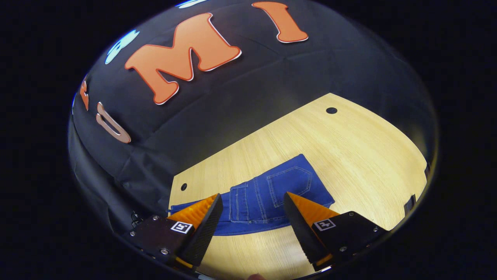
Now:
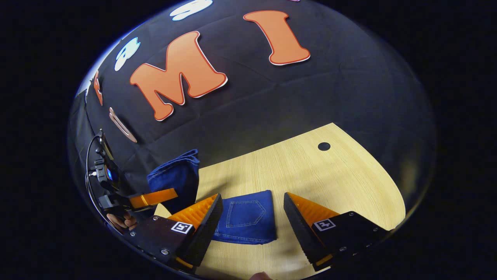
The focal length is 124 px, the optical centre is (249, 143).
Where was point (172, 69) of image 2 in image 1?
[181, 45]
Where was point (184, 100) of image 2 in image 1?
[192, 75]
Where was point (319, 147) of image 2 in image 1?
[327, 111]
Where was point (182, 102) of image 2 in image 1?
[190, 78]
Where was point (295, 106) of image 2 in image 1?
[299, 78]
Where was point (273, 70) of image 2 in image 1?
[280, 47]
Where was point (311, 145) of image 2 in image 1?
[320, 111]
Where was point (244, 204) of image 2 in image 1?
[285, 173]
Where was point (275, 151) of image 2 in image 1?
[288, 122]
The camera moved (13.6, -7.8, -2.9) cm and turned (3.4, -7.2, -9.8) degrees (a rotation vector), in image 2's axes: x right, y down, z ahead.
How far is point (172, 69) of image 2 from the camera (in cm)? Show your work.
In image 1: (181, 45)
Lens distortion: too large to triangulate
Depth ≈ 28.2 cm
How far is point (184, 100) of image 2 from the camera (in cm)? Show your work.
In image 1: (192, 75)
Lens distortion: too large to triangulate
Depth ≈ 37.8 cm
